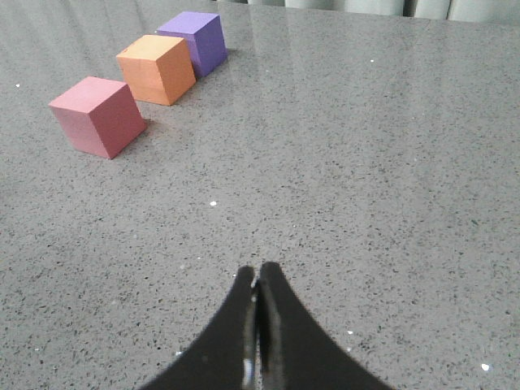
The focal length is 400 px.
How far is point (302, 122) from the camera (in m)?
0.43
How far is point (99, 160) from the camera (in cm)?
43.2
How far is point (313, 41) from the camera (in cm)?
56.7
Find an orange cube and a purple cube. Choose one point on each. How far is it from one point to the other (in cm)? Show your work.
Orange cube: at (156, 67), depth ≈ 45.8 cm
Purple cube: at (199, 28), depth ≈ 50.2 cm
Gap across the image ≈ 7.5 cm
Depth gap = 50.2 - 45.8 = 4.4 cm
Distance = sqrt(gap across the image^2 + depth gap^2) = sqrt(7.5^2 + 4.4^2) = 8.7 cm
